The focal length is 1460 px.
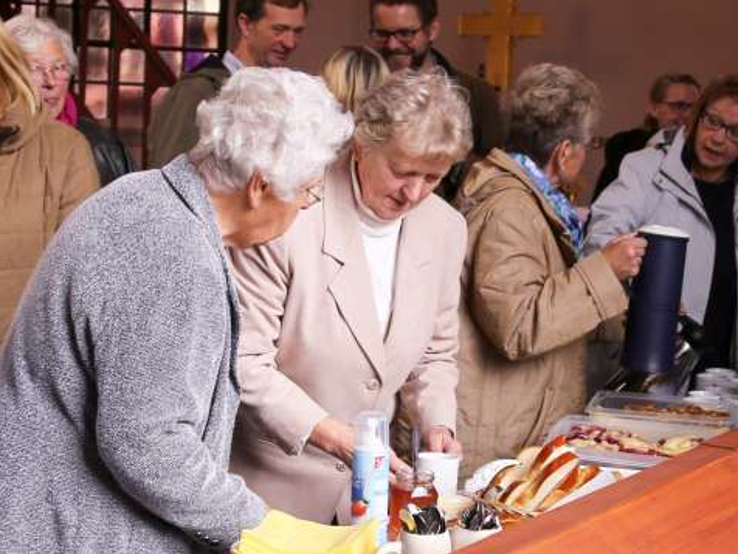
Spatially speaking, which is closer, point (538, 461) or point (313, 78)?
point (313, 78)

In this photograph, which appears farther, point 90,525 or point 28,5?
point 28,5

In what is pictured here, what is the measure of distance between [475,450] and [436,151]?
2.86 ft

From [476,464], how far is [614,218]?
1027mm

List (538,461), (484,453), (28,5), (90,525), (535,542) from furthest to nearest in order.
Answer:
(28,5) → (484,453) → (538,461) → (90,525) → (535,542)

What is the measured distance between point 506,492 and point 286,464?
49cm

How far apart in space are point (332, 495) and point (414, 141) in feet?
2.26

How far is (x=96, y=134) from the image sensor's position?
152 inches

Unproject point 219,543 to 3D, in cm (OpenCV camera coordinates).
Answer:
(-21, 37, 205)

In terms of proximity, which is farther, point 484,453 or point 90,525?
point 484,453

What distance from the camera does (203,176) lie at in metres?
2.06

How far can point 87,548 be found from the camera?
2.02 meters

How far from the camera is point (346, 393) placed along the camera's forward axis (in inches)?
109

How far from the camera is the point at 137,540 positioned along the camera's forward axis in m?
2.05

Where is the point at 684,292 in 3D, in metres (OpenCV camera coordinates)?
(0.86, 0.04, 3.97)

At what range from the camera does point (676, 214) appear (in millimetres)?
3926

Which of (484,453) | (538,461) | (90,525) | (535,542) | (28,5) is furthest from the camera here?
(28,5)

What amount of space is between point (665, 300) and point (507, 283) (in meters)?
0.39

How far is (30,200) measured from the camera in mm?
3417

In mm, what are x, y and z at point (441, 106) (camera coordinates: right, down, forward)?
(131, -309, 2638)

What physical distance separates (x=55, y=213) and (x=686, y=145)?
171cm

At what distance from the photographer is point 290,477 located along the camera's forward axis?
273 centimetres

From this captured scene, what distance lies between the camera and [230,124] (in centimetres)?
203
